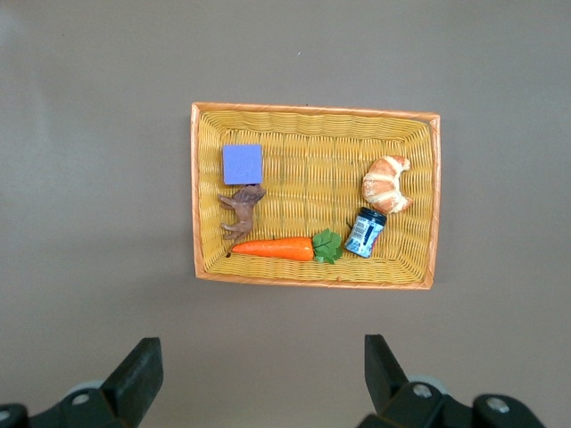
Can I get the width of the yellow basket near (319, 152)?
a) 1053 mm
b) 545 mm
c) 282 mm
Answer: c
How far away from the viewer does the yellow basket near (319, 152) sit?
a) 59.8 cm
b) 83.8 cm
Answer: a
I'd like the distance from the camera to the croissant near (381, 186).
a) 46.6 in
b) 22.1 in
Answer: b
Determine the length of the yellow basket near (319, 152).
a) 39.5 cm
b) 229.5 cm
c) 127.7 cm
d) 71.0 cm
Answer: a
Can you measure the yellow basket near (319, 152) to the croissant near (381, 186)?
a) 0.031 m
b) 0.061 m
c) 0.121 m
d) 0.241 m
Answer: c
